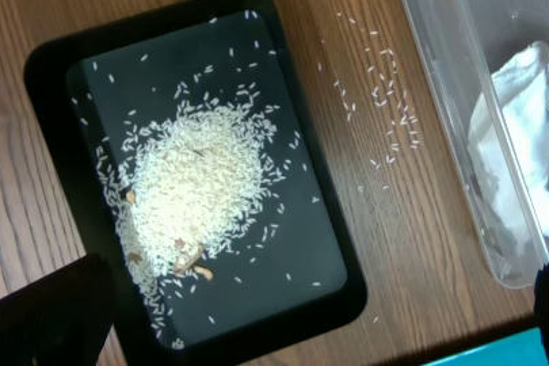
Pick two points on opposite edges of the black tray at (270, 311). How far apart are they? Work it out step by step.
Real span ≈ 19.3 cm
Edge pixels: (75, 224), (319, 145)
Span in the image = √((319 − 75)² + (224 − 145)²) = 256 px
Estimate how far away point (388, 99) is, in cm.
37.8
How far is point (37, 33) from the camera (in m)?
0.35
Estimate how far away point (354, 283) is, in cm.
37.2
